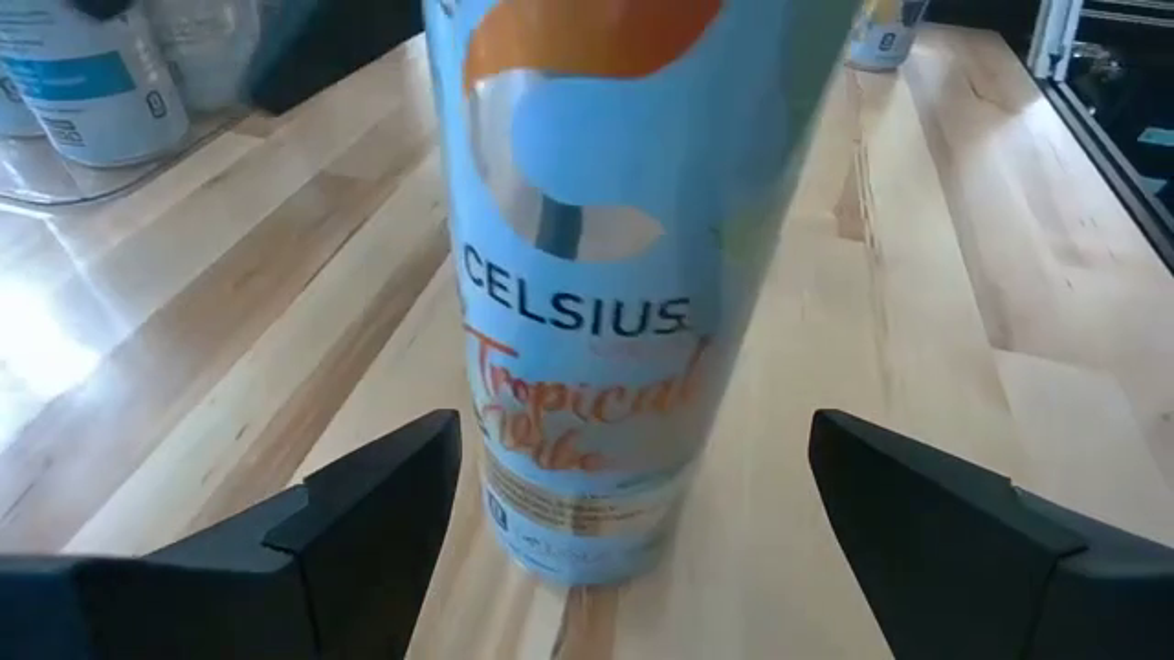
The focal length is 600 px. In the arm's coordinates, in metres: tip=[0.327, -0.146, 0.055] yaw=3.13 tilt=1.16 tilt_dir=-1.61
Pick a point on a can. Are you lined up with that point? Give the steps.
Can: pixel (83, 63)
Where the gripper would land if lowered straight down: (646, 439)
Offset right in the image ~ -0.221 m
Offset up in the image ~ 0.187 m
Image right, in the arm's axes = (cos(yaw), sin(yaw)) = (cos(3.13), sin(3.13)) = (-1.000, 0.012)
Image up, in the arm's axes = (-sin(yaw), cos(yaw)) = (-0.012, -1.000)
Move = offset right * image right + offset up * image up = -0.221 * (-1.000, 0.012) + 0.187 * (-0.012, -1.000) = (0.219, -0.190) m
Target = tip + move = (0.327, -0.146) + (0.219, -0.190) = (0.546, -0.336) m
Distance to move = sqrt(0.219**2 + (-0.190)**2) = 0.290 m
Lined up (within 0.02 m)? 0.290 >= 0.02, so no
